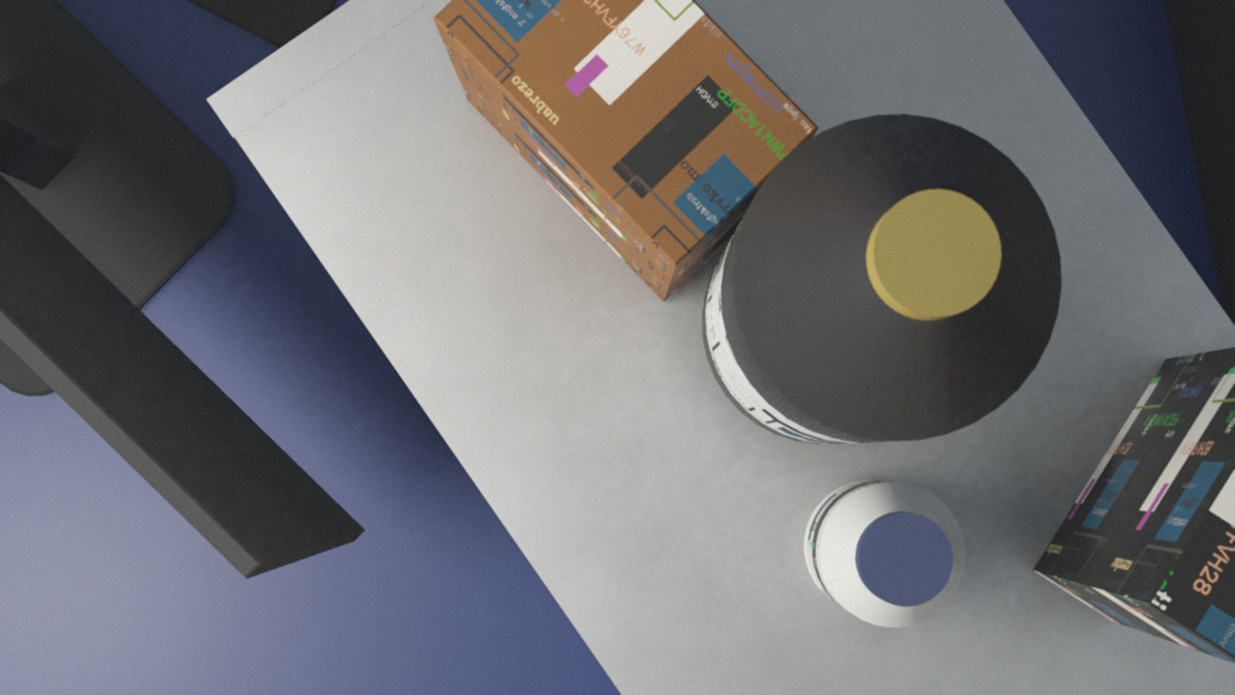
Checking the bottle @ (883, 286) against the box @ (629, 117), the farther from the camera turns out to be the box.
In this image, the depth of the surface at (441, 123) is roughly 87.2 cm.
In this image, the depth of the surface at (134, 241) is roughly 129.2 cm.
